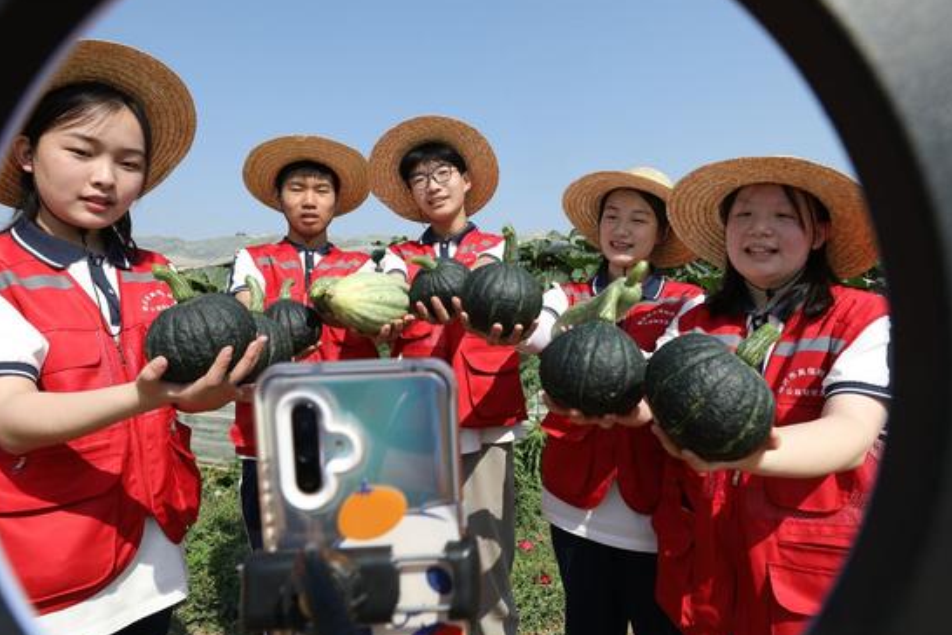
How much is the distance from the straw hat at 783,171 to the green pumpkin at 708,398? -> 50 centimeters
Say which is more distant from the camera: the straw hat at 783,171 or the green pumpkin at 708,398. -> The straw hat
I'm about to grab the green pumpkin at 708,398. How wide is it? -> 21 centimeters
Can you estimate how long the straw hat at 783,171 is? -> 39 centimeters
